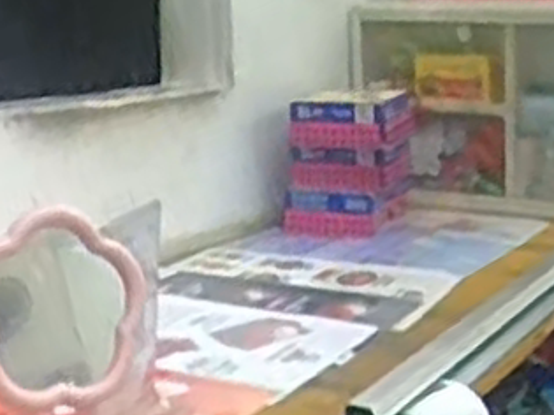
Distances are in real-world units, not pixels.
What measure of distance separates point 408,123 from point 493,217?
19.3 centimetres

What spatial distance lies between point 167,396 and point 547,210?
79.2 centimetres

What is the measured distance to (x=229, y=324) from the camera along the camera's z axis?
1095mm

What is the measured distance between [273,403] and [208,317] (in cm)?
22.9

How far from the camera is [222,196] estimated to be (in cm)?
140.8

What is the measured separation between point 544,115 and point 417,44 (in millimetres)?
211

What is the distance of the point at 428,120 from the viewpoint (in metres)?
1.63

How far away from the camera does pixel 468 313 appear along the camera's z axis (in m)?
1.09

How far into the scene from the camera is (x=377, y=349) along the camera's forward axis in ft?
3.33

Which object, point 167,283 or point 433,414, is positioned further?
point 167,283

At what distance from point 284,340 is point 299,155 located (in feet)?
1.47

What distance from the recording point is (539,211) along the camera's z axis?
1.55 meters

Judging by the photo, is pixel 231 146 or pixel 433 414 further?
pixel 231 146

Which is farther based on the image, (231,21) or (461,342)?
(231,21)

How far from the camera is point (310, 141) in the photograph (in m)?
1.44

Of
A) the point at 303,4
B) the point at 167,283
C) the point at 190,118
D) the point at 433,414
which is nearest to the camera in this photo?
the point at 433,414

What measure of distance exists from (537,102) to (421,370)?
668mm

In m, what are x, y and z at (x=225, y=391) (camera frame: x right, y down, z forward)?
(-0.038, 0.139, 0.912)

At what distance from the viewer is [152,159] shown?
128.0 centimetres

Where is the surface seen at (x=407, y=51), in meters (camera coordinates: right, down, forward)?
(0.178, -0.213, 1.640)

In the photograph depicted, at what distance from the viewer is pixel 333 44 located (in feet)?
5.34

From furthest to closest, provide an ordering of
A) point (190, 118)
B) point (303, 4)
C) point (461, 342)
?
point (303, 4) → point (190, 118) → point (461, 342)

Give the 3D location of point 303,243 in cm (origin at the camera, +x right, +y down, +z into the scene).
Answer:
(3.2, 4.3, 143.2)
